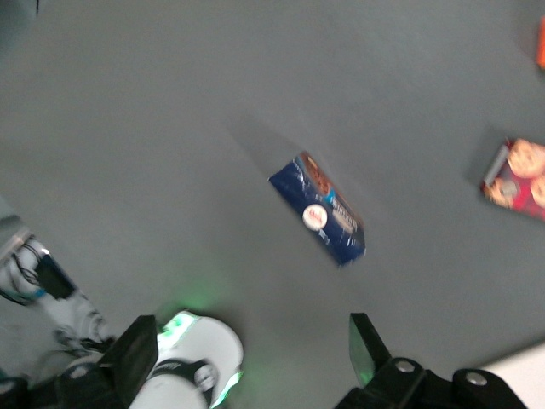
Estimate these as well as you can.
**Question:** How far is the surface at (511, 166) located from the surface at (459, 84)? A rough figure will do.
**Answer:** 5 inches

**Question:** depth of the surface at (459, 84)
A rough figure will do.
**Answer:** 17 inches

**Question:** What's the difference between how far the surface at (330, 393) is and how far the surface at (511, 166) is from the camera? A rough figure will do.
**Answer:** 6 inches

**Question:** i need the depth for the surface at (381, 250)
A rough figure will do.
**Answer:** 20 inches

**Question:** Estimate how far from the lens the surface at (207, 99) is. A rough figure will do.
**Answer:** 20 inches

